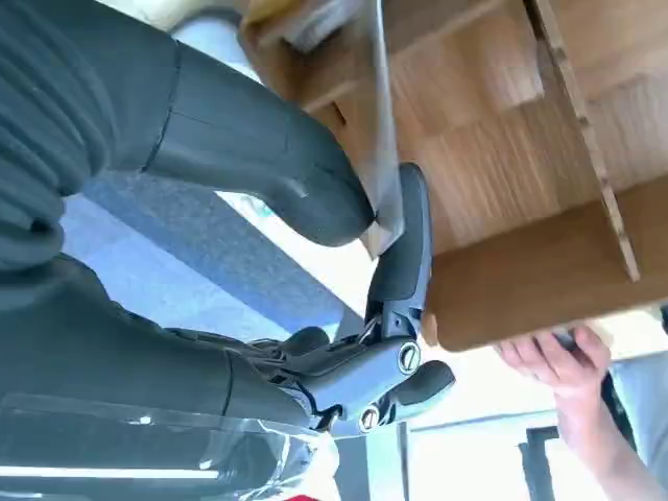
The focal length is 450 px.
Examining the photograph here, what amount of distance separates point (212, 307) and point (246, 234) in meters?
0.555

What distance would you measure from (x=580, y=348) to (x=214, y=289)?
5.238ft

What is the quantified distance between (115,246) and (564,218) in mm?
1696

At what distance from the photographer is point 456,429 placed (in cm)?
328.5

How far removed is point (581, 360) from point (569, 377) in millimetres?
24

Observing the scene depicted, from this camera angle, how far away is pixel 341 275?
42.0 cm

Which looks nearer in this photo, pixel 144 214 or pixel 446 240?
pixel 446 240

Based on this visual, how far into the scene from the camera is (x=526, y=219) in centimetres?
25.9

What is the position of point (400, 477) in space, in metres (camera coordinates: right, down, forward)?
(0.199, 0.680, 1.328)

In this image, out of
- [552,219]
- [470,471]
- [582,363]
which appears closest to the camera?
[552,219]

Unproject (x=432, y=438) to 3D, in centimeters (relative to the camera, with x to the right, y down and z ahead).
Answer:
(75.1, 143.3, 335.6)

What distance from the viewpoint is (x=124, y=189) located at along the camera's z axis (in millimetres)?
1445

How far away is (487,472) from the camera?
3.184 m

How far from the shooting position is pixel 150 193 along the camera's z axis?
145.6 centimetres

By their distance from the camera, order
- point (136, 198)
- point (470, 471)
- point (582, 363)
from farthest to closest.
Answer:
point (470, 471) → point (136, 198) → point (582, 363)

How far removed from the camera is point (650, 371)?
29.38 inches

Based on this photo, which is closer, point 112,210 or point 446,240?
point 446,240

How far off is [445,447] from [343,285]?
3290 millimetres

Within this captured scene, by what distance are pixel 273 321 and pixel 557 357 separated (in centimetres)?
170.1

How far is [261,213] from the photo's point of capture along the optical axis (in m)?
0.310

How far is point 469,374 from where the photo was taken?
60.8cm

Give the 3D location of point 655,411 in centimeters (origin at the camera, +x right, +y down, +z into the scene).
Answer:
(55.4, 27.9, 72.1)

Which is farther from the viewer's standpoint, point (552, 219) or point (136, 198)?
point (136, 198)
